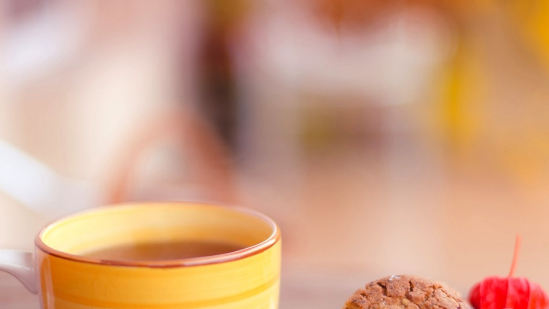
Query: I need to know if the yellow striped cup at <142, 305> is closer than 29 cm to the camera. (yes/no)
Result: No
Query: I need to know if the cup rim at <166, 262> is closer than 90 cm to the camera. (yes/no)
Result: Yes
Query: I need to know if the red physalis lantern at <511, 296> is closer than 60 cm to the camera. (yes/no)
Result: Yes
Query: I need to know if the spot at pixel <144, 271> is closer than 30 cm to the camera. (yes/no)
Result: No
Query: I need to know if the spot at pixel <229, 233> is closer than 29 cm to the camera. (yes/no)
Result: No
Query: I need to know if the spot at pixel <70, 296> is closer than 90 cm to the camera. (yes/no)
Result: Yes
